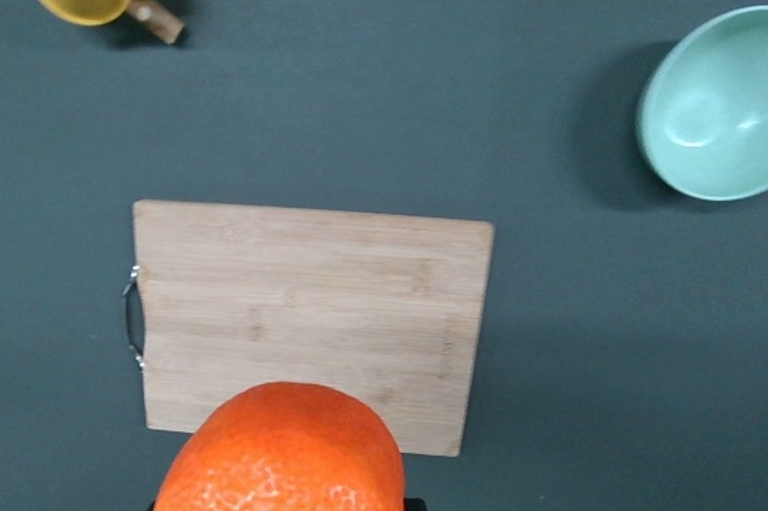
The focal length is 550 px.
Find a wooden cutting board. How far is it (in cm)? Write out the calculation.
Pixel: (362, 303)
Edges: (145, 315), (476, 339)
Apparent size = sqrt((476 - 145)**2 + (339 - 315)**2) = 332 px
Actual size ~ 32.3 cm
Distance = focal length * actual size / apparent size = 550 * 32.3 / 332 = 53.5 cm
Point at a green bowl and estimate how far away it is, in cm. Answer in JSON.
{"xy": [707, 106], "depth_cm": 45.0}
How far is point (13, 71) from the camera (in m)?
0.49
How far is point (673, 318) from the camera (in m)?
0.52
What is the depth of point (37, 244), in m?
0.54
